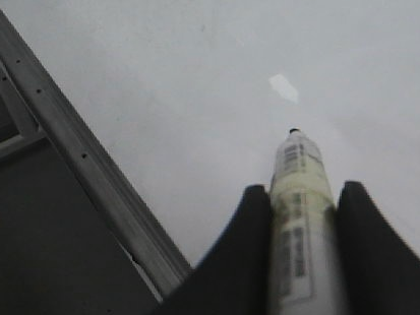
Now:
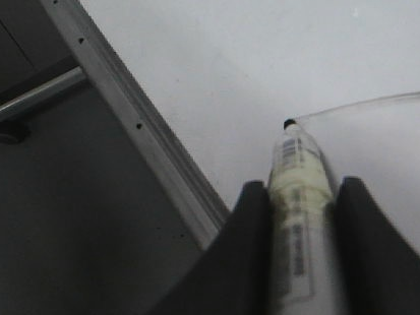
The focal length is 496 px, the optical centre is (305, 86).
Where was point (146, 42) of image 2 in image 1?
[94, 90]
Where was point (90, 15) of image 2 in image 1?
[47, 71]
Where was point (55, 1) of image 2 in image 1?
[18, 61]
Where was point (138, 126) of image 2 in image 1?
[83, 156]
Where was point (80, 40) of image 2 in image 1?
[38, 90]
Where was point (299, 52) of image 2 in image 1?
[211, 94]
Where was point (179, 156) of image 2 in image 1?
[115, 178]
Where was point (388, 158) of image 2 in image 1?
[270, 165]
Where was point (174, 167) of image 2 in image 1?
[111, 186]
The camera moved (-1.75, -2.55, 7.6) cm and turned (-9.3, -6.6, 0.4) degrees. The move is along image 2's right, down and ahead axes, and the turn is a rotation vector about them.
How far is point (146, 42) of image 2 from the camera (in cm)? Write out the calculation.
In image 1: (94, 90)
Lens distortion: small
With the camera's turn undone = (94, 90) rotated by (9.3, 6.6, -0.4) degrees = (156, 12)
Parallax in y = 12 − 42 = -30 px
Pixels from centre = 12 − 86 = -74 px
Depth = (focal length × move down − pixels from centre × move ahead) / parallax = (496 × (-2.55) − (-74) × 7.6) / (-30) = (-1264.8 − (-562.4)) / (-30) = -702.4 / (-30) = 23.4 cm
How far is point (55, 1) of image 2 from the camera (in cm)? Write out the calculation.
In image 1: (18, 61)
Lens distortion: small
With the camera's turn undone = (18, 61) rotated by (9.3, 6.6, -0.4) degrees = (85, -16)
Parallax in x = 85 − 55 = 30 px
Pixels from centre = 85 − 305 = -220 px
Depth = (focal length × move right − pixels from centre × move ahead) / parallax = (496 × (-1.75) − (-220) × 7.6) / 30 = (-868 − (-1672)) / 30 = 804 / 30 = 26.8 cm
